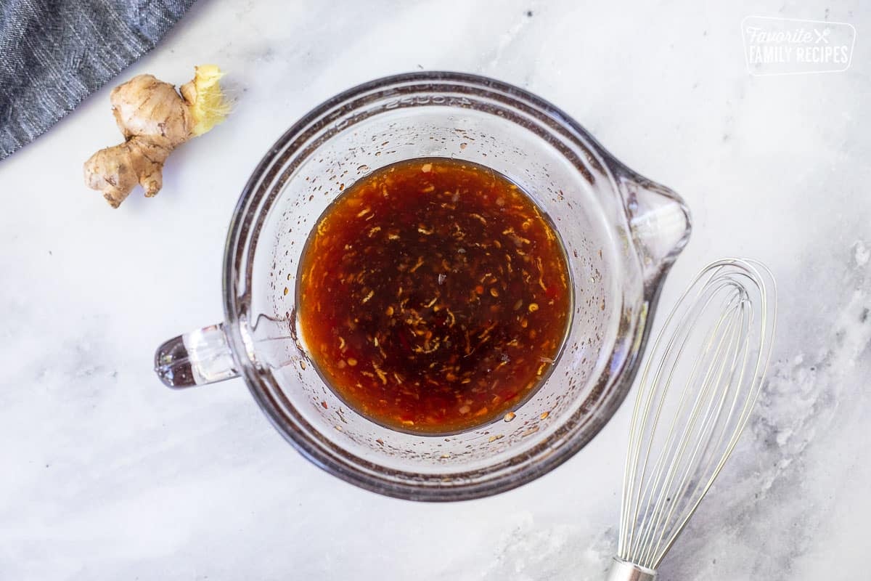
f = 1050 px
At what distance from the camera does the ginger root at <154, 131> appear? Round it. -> 50 cm.
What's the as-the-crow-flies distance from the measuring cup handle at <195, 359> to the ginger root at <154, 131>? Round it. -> 12 cm.
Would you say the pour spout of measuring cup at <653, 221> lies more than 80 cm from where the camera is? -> No.
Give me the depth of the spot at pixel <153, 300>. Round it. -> 53 cm.
